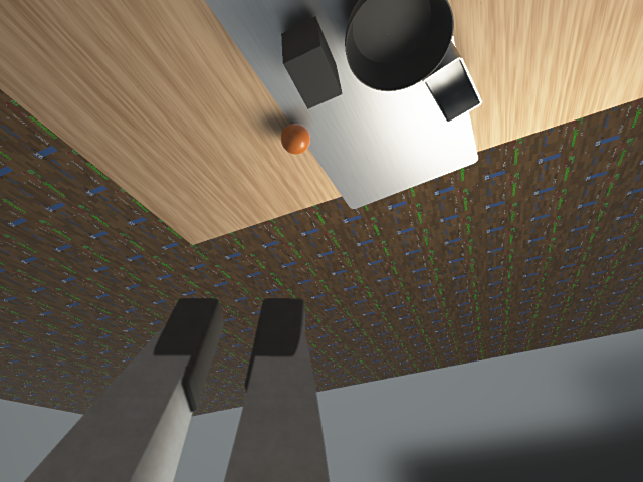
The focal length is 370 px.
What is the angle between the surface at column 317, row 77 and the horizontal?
about 0°
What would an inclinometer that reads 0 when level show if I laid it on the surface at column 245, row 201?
about 0°
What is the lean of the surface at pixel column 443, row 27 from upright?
about 15°
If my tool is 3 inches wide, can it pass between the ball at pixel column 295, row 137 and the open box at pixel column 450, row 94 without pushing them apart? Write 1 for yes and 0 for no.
1
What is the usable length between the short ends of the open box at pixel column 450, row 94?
about 3 inches
